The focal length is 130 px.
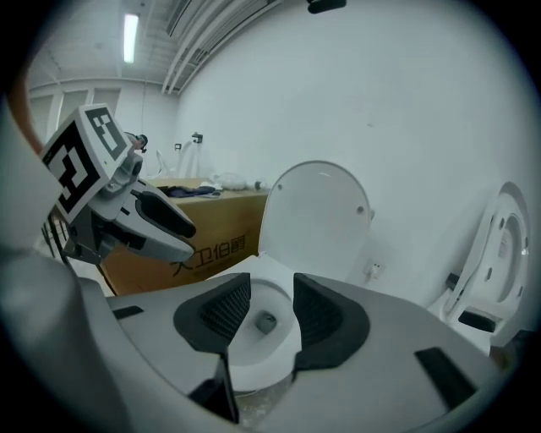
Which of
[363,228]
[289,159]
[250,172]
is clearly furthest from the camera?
[250,172]

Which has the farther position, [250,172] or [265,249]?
[250,172]

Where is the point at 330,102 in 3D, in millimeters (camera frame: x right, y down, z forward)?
(287, -545, 479)

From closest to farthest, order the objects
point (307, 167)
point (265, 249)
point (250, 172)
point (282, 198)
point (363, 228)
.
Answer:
point (363, 228) < point (307, 167) < point (282, 198) < point (265, 249) < point (250, 172)

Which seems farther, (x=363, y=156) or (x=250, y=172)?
(x=250, y=172)

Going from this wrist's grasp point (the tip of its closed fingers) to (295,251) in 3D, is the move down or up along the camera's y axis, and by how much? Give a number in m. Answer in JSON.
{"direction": "down", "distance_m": 0.084}

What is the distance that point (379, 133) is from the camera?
38.6 centimetres

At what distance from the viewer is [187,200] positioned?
38.3cm

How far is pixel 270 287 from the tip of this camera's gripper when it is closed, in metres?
0.452

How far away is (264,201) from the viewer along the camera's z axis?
0.644 m

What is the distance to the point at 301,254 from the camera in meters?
0.431

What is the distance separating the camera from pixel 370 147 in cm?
42.3

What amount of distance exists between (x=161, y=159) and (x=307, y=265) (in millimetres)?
1435

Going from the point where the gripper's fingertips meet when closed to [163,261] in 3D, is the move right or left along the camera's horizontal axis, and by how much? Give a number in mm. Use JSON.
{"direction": "left", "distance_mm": 354}

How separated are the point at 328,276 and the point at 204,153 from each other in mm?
1650

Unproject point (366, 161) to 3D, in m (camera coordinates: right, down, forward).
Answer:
(0.399, -0.221, 0.445)

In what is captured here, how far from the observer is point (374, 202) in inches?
17.68

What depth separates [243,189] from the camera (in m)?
0.720

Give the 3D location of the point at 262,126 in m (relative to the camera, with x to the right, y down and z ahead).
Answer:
(-0.061, -0.580, 0.756)

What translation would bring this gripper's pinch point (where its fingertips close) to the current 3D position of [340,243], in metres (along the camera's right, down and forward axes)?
(0.210, 0.038, 0.242)

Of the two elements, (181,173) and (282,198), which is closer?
(282,198)

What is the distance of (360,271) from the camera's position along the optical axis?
0.512m

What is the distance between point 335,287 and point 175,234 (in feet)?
0.544

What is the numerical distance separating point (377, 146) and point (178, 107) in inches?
156.64

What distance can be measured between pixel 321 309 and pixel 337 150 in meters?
0.626

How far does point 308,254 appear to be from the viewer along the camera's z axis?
1.355ft

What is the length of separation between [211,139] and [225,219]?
1180mm
